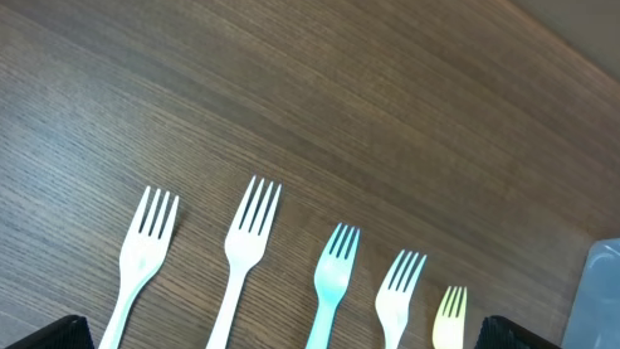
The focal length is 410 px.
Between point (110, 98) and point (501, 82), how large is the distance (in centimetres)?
33.0

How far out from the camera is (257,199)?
0.286 m

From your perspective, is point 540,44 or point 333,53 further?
point 540,44

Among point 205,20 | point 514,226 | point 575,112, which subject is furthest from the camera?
point 575,112

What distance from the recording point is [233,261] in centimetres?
27.0

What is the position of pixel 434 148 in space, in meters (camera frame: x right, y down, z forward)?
(0.102, -0.022, 0.344)

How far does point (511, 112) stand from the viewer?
1.243ft

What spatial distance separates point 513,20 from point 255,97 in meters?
0.272

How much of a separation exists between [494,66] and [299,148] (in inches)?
8.23

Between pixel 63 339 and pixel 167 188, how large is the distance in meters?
0.197

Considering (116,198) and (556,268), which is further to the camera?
(556,268)

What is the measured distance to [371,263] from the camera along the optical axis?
0.303 m

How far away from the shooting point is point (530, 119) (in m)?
0.384

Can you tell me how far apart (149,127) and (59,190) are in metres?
0.069

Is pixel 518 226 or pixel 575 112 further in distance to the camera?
pixel 575 112

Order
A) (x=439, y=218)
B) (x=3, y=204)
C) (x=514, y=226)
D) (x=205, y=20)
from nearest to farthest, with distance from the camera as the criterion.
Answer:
(x=3, y=204)
(x=205, y=20)
(x=439, y=218)
(x=514, y=226)

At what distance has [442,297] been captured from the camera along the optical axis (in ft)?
1.032

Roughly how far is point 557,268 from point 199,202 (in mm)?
305

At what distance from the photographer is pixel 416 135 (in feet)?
1.120

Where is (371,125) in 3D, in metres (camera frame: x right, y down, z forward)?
(0.048, -0.039, 0.330)

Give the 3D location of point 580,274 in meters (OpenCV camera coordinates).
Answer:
(0.235, 0.087, 0.362)

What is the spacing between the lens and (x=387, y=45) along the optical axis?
354 millimetres

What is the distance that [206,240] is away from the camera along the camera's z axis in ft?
0.884
